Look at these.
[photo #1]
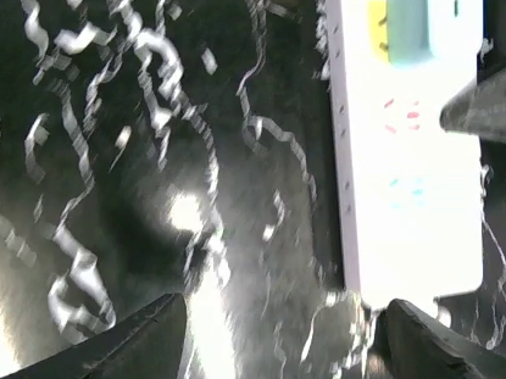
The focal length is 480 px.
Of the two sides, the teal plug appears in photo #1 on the right.
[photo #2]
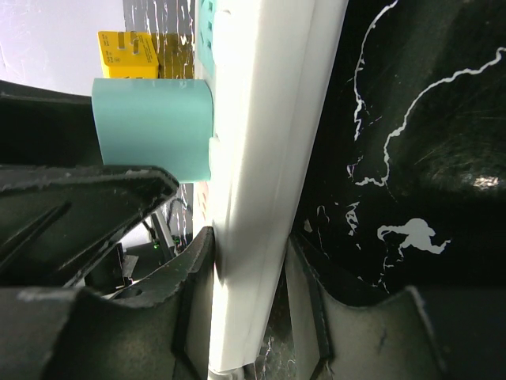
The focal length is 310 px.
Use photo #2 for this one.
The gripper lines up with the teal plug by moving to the left.
